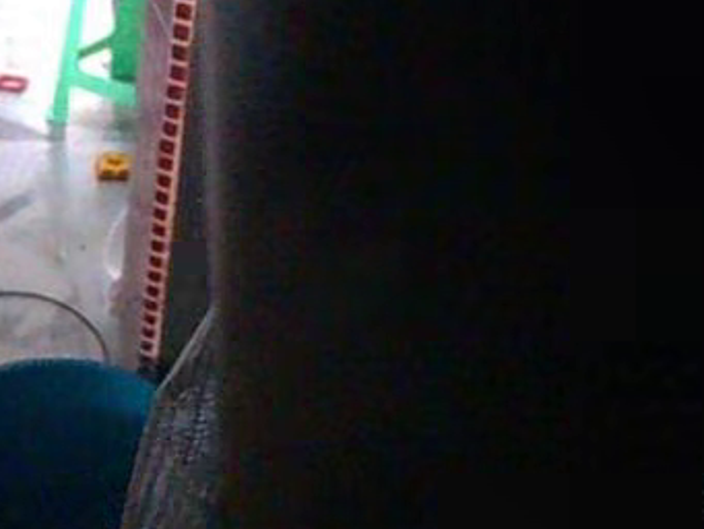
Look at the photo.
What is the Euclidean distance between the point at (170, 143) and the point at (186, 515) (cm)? Approximately 73.3 cm.
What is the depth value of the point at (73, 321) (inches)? That's 49.0 in.
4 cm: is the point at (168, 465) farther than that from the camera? yes
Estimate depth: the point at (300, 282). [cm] I'd estimate 5.4 cm.
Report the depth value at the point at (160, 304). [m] I'd estimate 0.864 m.
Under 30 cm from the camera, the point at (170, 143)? no
